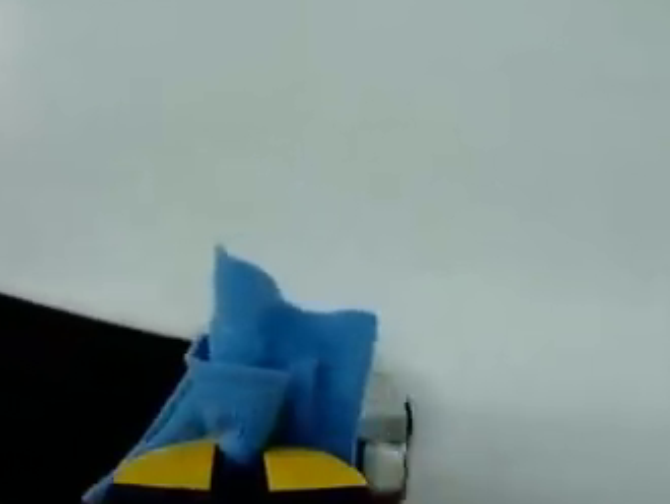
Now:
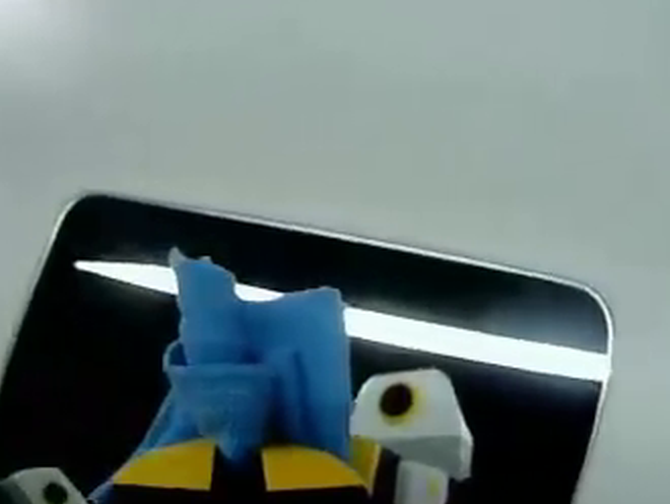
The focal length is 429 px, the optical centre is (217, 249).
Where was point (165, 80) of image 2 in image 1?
[24, 142]
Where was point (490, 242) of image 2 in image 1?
hidden
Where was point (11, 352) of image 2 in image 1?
out of view
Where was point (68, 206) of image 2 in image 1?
out of view
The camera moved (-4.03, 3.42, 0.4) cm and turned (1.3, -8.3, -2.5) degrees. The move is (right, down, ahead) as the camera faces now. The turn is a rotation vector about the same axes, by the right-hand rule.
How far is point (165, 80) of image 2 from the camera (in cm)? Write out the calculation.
Match in image 1: (24, 142)
Lens distortion: too large to triangulate
Estimated depth ~ 21.3 cm
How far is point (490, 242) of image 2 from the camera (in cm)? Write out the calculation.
Match in image 1: hidden, so can't triangulate
Estimated depth ~ 12.5 cm
